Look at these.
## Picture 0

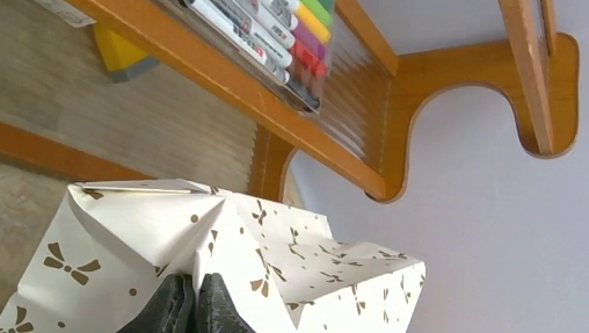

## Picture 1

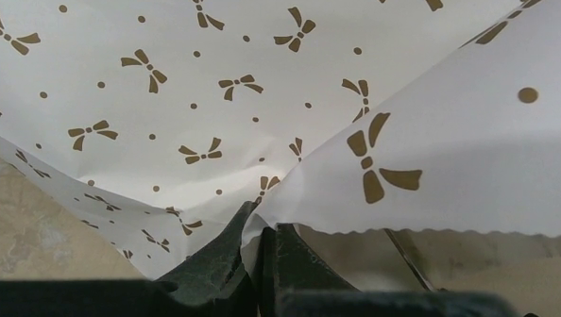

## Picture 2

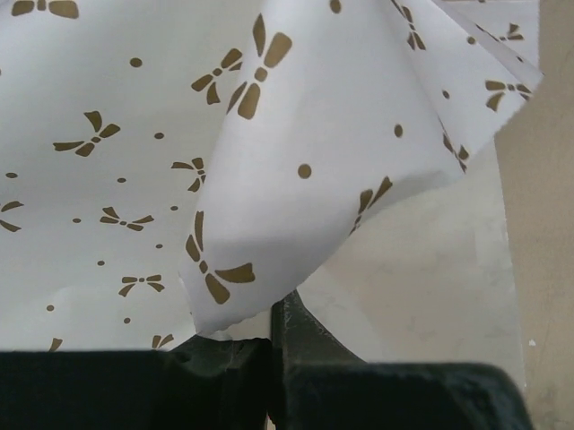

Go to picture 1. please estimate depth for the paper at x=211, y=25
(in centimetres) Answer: 15.2
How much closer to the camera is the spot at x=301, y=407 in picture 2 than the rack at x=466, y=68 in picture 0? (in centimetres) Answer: 47.1
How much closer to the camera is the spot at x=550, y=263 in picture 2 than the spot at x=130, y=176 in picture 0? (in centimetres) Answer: 10.1
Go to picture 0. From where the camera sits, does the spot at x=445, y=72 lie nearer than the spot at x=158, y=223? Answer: no
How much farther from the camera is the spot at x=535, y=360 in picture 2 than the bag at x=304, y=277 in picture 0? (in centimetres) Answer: 9.8
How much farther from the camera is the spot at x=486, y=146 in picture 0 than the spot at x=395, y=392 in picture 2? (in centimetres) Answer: 52.5
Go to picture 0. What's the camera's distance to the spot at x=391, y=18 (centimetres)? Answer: 49.5
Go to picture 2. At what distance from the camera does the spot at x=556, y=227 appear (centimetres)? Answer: 27.5
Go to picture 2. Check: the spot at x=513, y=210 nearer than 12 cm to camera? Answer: no
